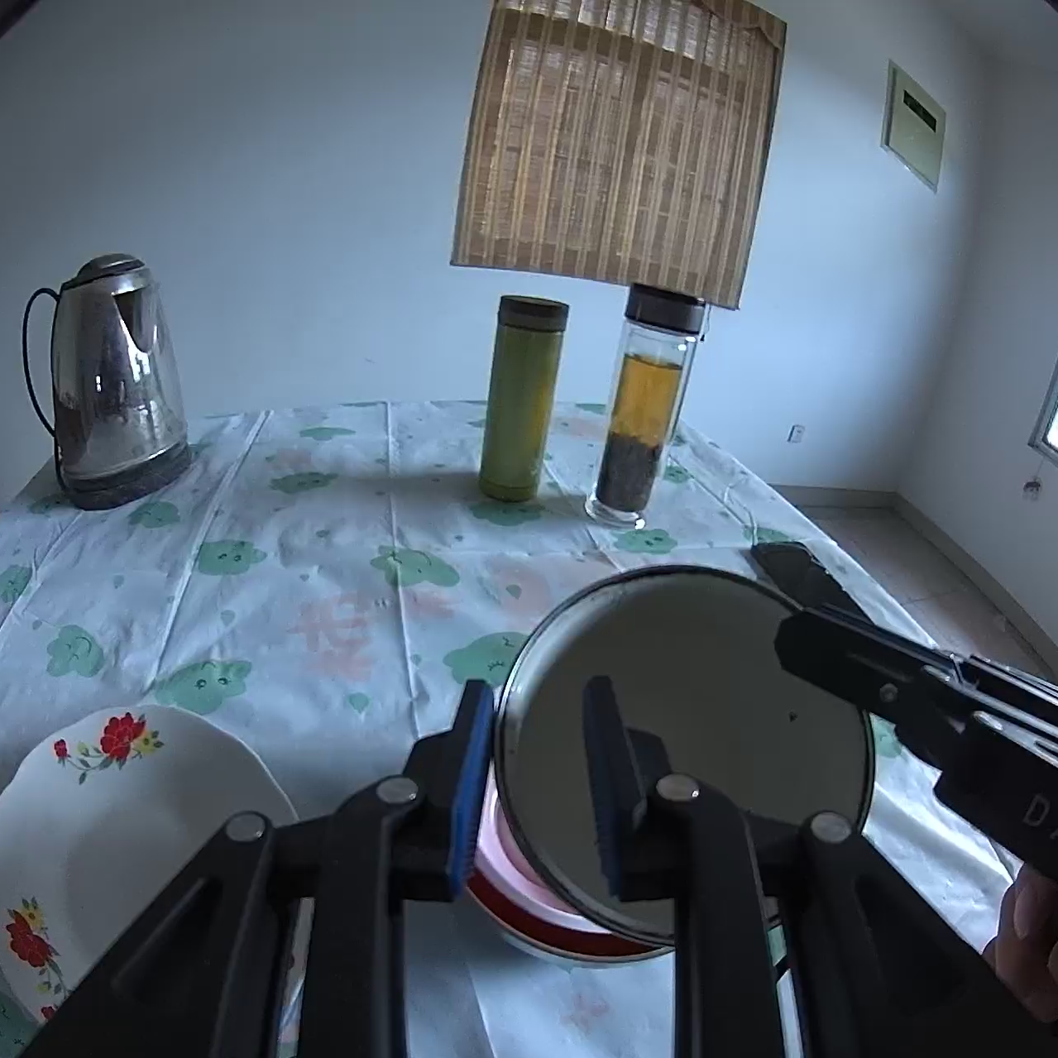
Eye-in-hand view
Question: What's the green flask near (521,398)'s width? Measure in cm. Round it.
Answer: approximately 6 cm

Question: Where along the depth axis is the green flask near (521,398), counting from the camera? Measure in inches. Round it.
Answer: approximately 17 in

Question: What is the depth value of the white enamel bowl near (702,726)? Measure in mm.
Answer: approximately 144 mm

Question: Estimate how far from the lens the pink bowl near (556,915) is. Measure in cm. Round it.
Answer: approximately 14 cm

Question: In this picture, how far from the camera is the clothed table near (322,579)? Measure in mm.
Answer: approximately 346 mm

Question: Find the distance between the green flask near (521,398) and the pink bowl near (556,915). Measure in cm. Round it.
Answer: approximately 39 cm

